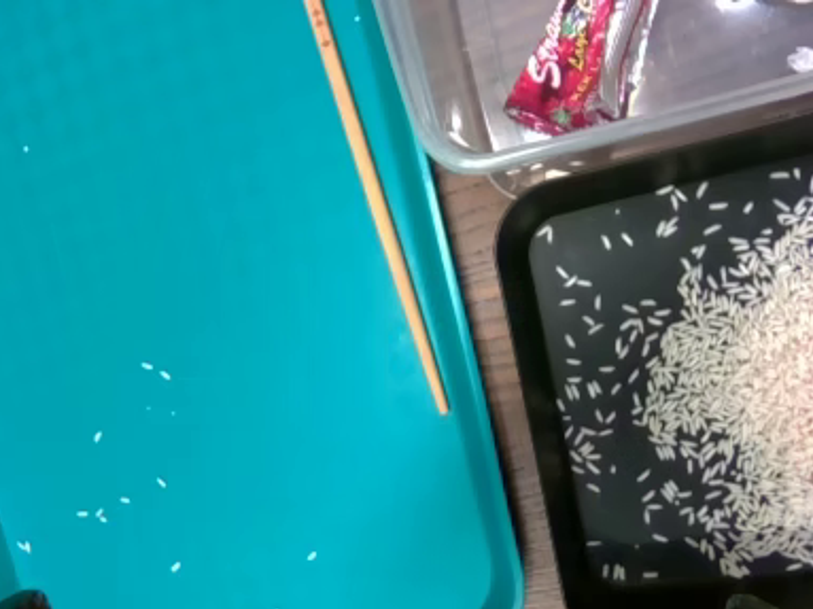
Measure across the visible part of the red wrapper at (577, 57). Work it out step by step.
Real span ≈ 3.7 cm
Opposite edges: (544, 40), (631, 84)
Apparent span = √((631 − 544)² + (84 − 40)²) = 97 px
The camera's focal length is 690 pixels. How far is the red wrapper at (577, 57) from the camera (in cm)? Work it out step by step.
Depth = focal length × real span / apparent span = 690 × 3.7 / 97 = 26.3 cm
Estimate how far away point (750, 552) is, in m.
0.28
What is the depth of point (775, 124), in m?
0.26
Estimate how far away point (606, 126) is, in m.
0.25
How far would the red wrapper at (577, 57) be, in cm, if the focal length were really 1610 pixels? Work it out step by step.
Depth = focal length × real span / apparent span = 1610 × 3.7 / 97 = 61.4 cm
